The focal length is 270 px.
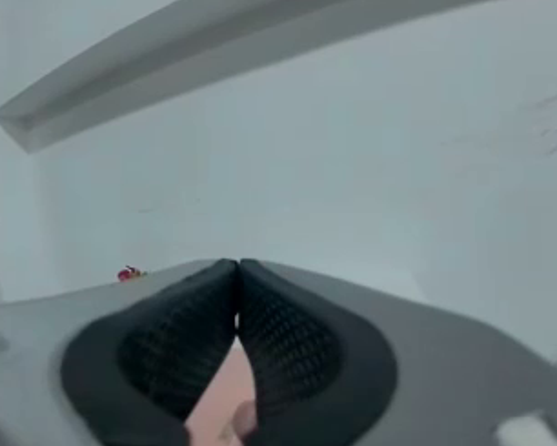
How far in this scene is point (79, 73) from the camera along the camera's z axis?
629 millimetres

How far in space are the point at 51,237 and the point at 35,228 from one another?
10.1 centimetres

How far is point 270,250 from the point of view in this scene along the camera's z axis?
0.696m

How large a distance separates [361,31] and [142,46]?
59.9 centimetres

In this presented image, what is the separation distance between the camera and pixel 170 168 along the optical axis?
28.01 inches

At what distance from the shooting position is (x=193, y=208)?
0.719m

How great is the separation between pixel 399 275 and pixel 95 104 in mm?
1015

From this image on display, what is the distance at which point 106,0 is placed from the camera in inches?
18.60

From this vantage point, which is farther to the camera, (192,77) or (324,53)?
(192,77)

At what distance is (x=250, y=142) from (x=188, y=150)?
0.581 ft

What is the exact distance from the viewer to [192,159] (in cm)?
69.2

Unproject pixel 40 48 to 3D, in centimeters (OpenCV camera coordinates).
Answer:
(-76.0, -49.7, 55.1)

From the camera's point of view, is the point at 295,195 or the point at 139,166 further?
the point at 139,166

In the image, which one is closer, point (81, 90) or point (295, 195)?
point (295, 195)

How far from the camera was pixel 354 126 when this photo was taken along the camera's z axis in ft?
1.946

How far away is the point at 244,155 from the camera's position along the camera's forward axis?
660 mm

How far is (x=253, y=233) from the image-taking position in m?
0.696

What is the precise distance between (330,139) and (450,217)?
325 millimetres

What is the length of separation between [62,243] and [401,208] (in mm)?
1103

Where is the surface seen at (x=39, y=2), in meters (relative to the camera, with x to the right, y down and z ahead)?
(-0.841, -0.699, 0.521)

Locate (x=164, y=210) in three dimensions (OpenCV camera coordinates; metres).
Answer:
(-0.315, -0.024, 0.741)
